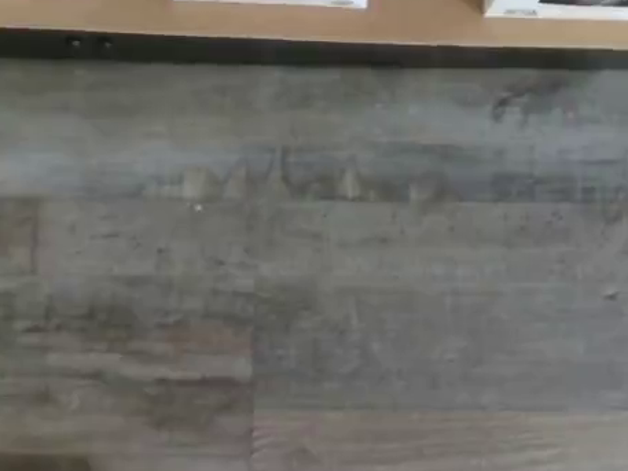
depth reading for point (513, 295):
57.2 cm
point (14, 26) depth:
51.9 cm
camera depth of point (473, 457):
56.3 cm
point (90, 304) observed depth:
57.3 cm
